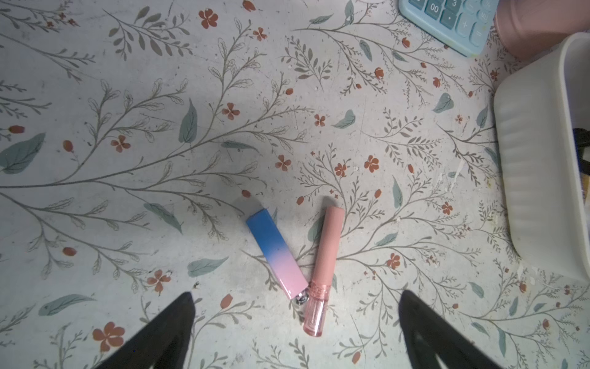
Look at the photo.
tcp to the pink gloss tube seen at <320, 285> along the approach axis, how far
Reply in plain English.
Close to 5.9cm.
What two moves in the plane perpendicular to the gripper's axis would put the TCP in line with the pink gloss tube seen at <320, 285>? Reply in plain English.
It's 2.2cm right and 6.4cm down in the gripper's frame.
